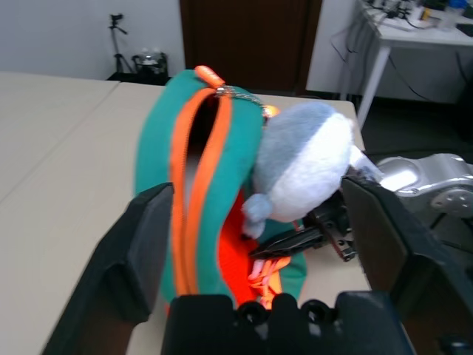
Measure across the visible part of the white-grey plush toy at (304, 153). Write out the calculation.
True size ≈ 8.9 cm
Edge pixels: (286, 222), (318, 102)
Size in the image = sqrt((318 - 286)^2 + (222 - 102)^2) = 124 px
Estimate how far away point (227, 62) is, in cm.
228.2
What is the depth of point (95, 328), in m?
0.067
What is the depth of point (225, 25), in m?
2.102
